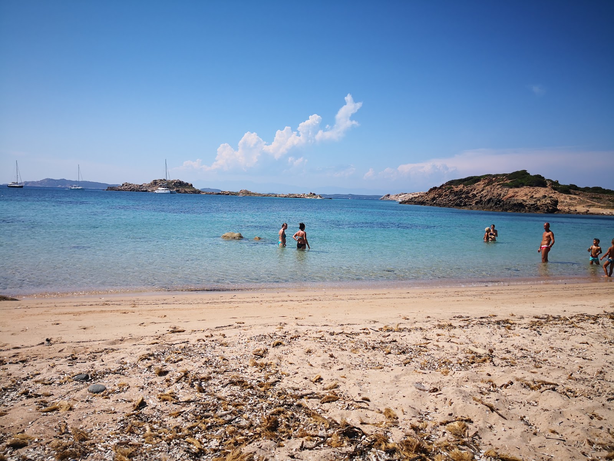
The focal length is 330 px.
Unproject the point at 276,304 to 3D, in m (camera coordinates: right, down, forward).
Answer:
(-0.82, 1.97, 8.73)

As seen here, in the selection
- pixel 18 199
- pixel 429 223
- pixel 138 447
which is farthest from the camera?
pixel 18 199

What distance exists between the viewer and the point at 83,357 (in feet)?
16.3

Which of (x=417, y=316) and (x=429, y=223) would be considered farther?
(x=429, y=223)

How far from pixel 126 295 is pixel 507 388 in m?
9.39

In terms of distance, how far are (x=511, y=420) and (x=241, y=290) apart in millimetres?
8126

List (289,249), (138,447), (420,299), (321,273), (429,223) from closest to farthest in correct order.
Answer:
1. (138,447)
2. (420,299)
3. (321,273)
4. (289,249)
5. (429,223)

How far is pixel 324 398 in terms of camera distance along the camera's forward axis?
3.98 meters

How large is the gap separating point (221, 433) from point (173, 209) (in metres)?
52.1

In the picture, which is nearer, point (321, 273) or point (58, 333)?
point (58, 333)

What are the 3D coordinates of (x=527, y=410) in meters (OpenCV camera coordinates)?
(2.58, 2.12, 3.86)

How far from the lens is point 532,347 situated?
561 cm

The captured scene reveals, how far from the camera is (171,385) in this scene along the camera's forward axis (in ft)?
13.8

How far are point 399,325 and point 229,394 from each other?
3930 millimetres

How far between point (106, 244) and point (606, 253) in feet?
79.6

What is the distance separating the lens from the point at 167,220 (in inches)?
1296

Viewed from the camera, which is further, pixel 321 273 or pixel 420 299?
pixel 321 273

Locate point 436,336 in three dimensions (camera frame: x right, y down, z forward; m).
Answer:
(2.41, 1.97, 6.10)

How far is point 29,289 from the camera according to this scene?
31.4 feet

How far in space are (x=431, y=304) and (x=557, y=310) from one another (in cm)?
298

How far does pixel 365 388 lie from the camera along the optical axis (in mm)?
4250

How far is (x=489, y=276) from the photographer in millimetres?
13609

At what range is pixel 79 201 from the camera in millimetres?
63750
